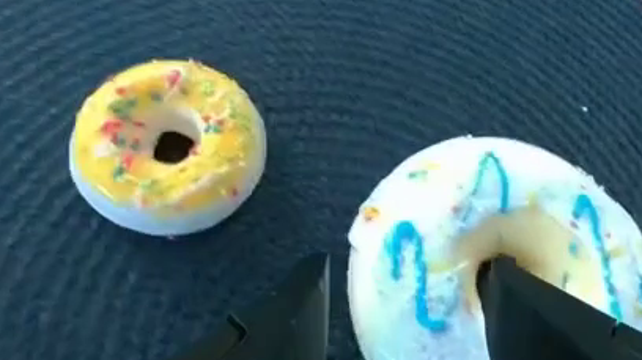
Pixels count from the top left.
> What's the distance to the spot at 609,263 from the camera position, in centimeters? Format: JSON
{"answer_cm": 11.1}
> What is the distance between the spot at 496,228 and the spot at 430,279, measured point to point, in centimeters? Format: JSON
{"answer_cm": 1.9}
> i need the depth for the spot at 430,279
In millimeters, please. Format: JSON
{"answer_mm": 106}
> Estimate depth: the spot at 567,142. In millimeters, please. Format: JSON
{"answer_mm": 171}
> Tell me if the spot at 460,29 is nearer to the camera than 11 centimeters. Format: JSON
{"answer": false}
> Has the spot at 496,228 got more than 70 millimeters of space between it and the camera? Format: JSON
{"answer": true}
